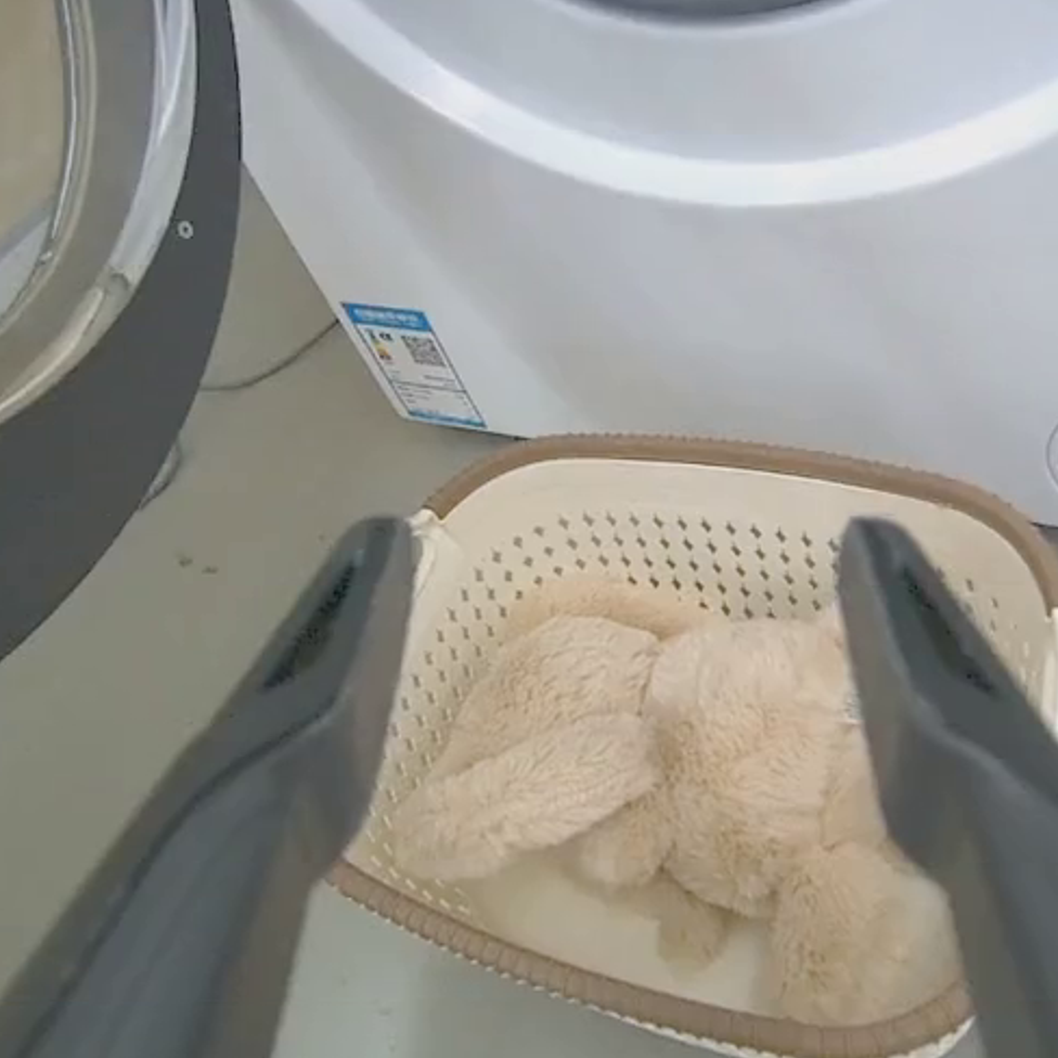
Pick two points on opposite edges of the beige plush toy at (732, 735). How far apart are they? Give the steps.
Actual size ≈ 14.3 cm
Opposite edges: (659, 927), (775, 623)
Size in the image = √((775 − 659)² + (927 − 623)²) = 325 px
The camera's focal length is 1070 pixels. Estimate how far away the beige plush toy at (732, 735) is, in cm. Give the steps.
Distance = focal length × actual size ÷ size in the image = 1070 × 14.3 ÷ 325 = 47.1 cm
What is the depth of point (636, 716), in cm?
44.3
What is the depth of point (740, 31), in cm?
43.5
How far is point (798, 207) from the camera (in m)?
0.47
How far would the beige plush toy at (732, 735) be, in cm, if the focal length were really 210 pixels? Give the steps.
Distance = focal length × actual size ÷ size in the image = 210 × 14.3 ÷ 325 = 9.2 cm
